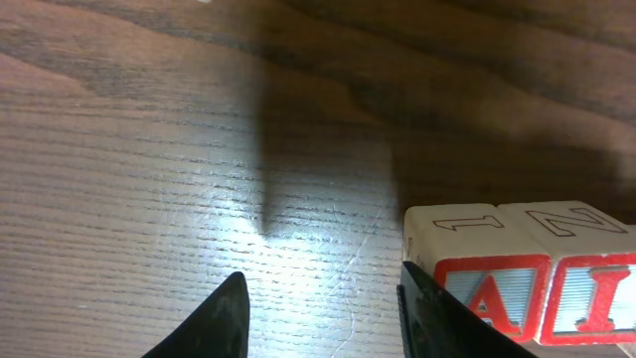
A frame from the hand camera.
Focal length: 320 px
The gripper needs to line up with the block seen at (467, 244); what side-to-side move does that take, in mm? right by 41
